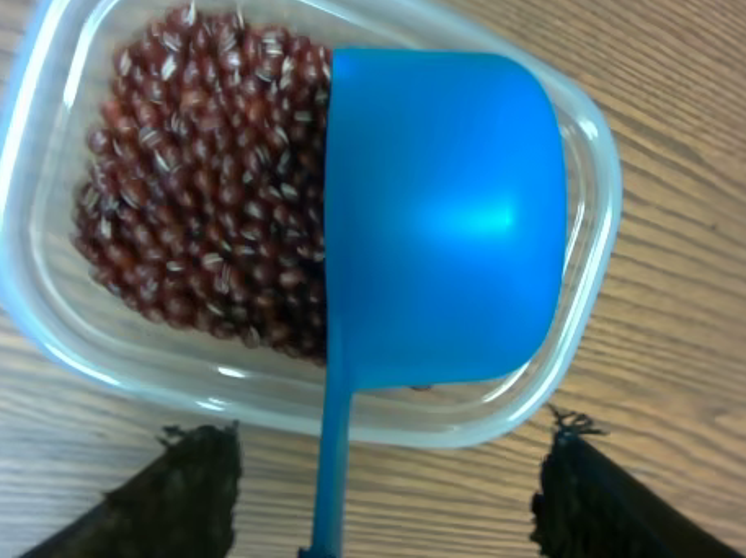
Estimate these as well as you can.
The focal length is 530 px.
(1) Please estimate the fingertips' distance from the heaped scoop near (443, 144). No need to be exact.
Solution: The separation between the fingertips and the heaped scoop near (443, 144) measures 2 inches.
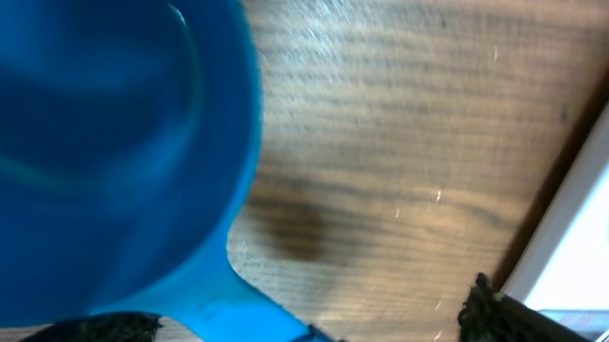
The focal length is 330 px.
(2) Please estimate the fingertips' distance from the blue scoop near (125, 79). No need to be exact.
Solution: The separation between the fingertips and the blue scoop near (125, 79) measures 3 inches.
